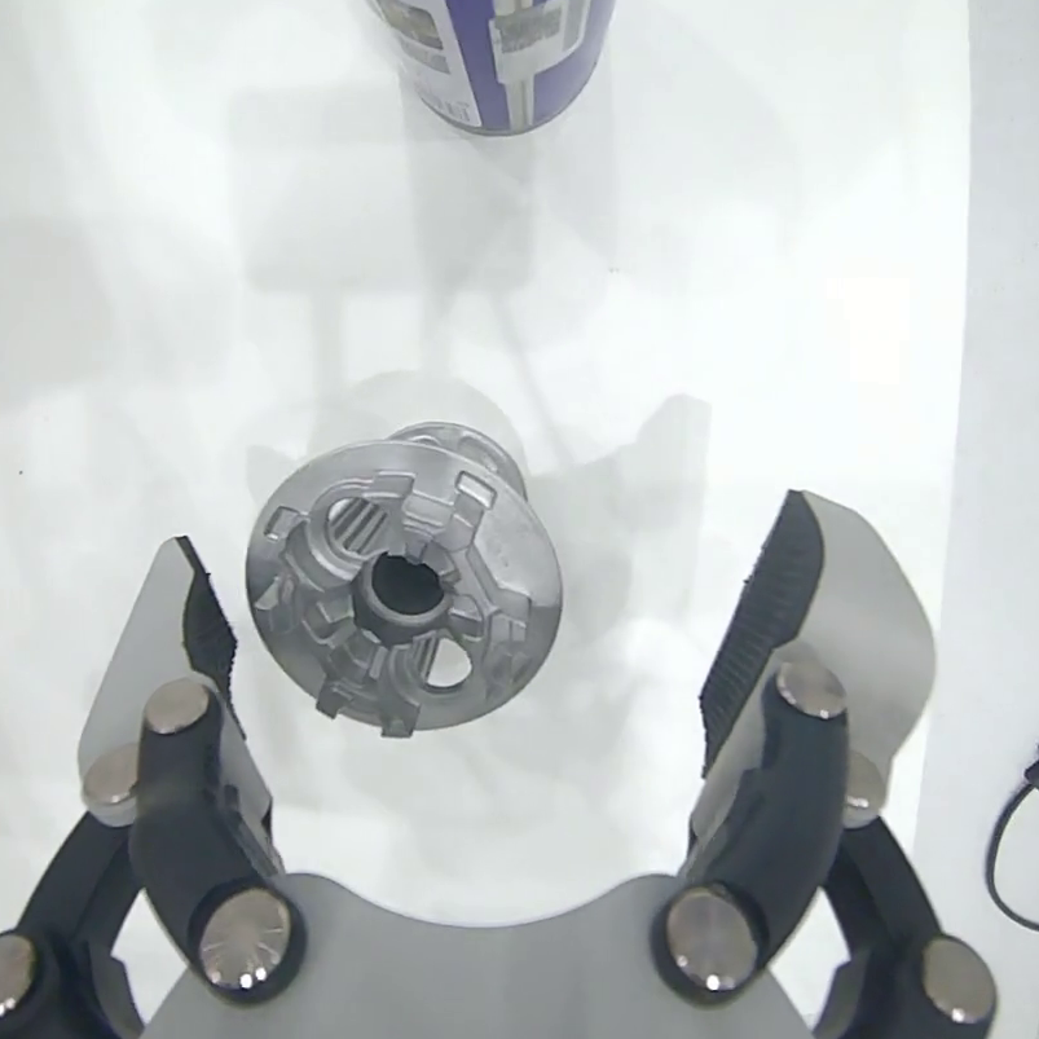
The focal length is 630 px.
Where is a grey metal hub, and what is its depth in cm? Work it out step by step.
Pixel: (403, 577)
Edges: (259, 633), (547, 537)
Apparent span = sqrt((547 - 259)^2 + (633 - 537)^2) = 304 px
True span ≈ 5.8 cm
Distance = focal length * true span / apparent span = 630 * 5.8 / 304 = 12.0 cm
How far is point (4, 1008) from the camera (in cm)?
6.0
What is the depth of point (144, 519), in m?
0.171
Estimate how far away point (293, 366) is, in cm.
15.6
